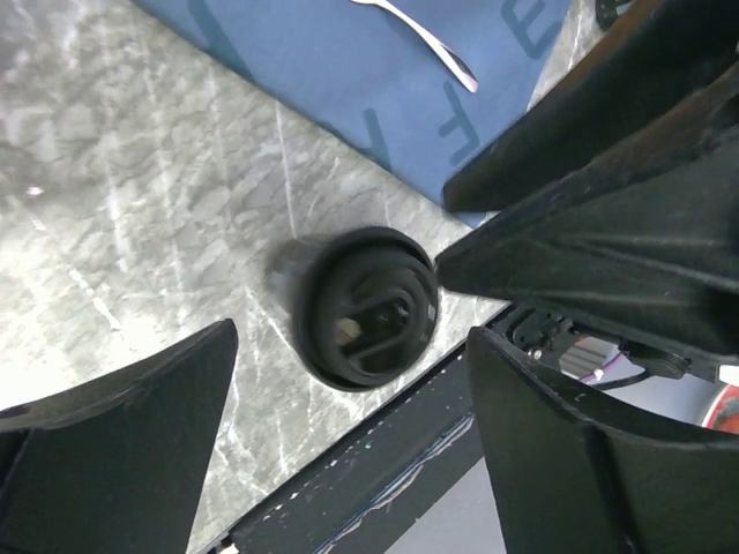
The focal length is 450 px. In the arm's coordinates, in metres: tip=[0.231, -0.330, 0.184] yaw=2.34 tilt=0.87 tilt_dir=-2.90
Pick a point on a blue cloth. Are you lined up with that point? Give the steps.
Blue cloth: at (340, 60)
Spot straight below the gripper: (226, 271)
Offset right in the picture ≈ 0.074 m
Offset up in the picture ≈ 0.137 m
Picture right, in the arm's axes = (cos(yaw), sin(yaw)) = (cos(2.34), sin(2.34)) = (-0.696, 0.718)
Picture up, in the arm's axes = (-sin(yaw), cos(yaw)) = (-0.718, -0.696)
Move = offset right * picture right + offset up * picture up = 0.074 * (-0.696, 0.718) + 0.137 * (-0.718, -0.696) = (-0.150, -0.042) m
Target = tip + move = (0.231, -0.330) + (-0.150, -0.042) = (0.081, -0.372) m
Distance to move = sqrt((-0.150)^2 + (-0.042)^2) = 0.156 m
Lined up (within 0.02 m)? 0.156 >= 0.02, so no
